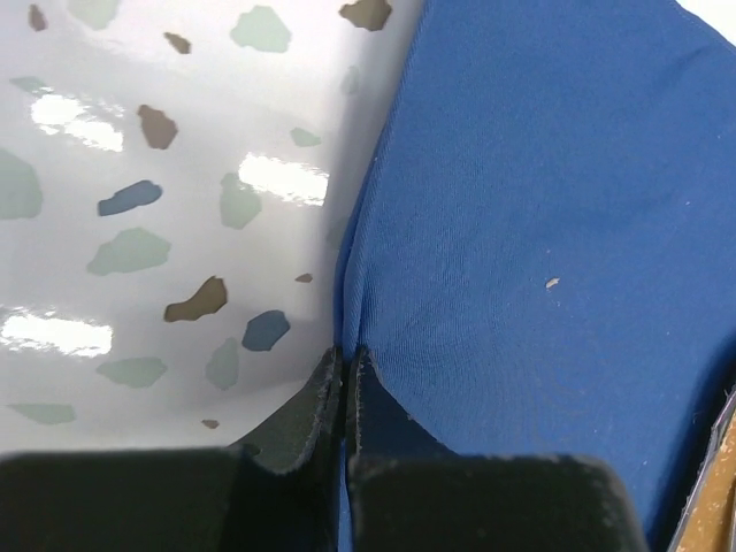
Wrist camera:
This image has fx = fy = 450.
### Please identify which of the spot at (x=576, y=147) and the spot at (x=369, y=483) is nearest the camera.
the spot at (x=369, y=483)

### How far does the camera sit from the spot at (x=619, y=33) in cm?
15 cm

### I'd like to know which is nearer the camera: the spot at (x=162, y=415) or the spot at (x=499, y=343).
the spot at (x=162, y=415)

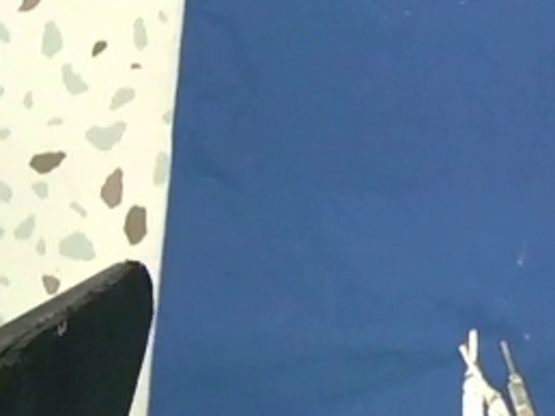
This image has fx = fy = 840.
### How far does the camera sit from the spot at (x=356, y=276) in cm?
44 cm

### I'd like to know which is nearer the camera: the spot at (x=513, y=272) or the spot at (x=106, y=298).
the spot at (x=106, y=298)

